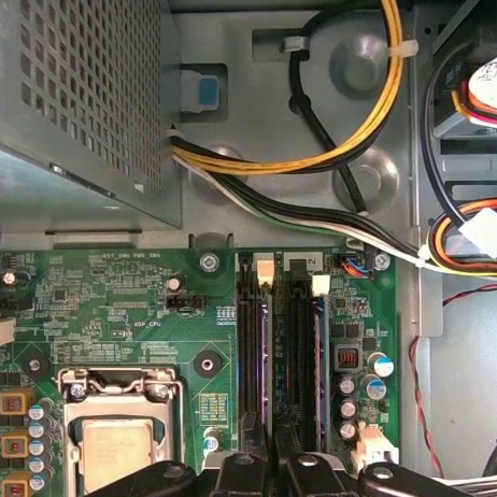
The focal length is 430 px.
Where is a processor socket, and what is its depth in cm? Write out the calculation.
Pixel: (122, 416)
Edge pixels: (64, 435), (182, 427)
Apparent size = √((182 - 64)² + (435 - 427)²) = 118 px
True size ≈ 4.9 cm
Distance from the camera = focal length · true size / apparent size = 430 · 4.9 / 118 = 17.9 cm
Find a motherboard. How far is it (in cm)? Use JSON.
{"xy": [60, 371], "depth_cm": 17.9}
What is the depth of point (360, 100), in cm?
19.1
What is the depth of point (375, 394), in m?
0.171
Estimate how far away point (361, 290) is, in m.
0.180
